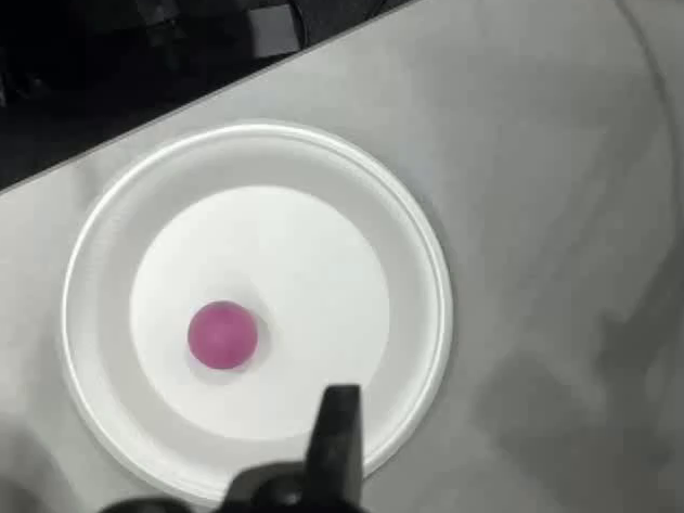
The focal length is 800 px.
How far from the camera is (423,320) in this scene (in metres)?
0.478

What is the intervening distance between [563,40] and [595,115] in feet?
0.170

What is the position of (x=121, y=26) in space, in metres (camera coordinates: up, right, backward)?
(0.336, -0.319, -1.233)

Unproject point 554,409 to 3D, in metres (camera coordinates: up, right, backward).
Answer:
(-0.101, 0.141, -0.512)

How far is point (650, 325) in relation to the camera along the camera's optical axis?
0.521m

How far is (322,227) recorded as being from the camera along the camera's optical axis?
484 mm

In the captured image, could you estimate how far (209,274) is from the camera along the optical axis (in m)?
0.476

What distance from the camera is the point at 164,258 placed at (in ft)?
1.548

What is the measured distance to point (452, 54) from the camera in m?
0.499

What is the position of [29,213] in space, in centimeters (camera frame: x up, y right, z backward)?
(2.3, -17.3, -46.5)

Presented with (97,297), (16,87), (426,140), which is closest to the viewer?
(97,297)

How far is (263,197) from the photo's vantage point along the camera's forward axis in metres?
0.479

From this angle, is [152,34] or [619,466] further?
[152,34]

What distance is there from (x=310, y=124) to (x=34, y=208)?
0.535 feet

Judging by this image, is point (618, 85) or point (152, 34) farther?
point (152, 34)

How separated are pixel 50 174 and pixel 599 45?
13.56 inches

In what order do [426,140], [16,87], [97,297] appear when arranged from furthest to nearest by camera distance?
[16,87], [426,140], [97,297]

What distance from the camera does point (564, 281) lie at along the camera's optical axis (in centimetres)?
51.1

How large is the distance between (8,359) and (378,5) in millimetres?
965

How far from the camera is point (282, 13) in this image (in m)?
1.235

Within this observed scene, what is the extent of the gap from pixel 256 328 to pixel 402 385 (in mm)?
95

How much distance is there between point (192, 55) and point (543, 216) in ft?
2.764
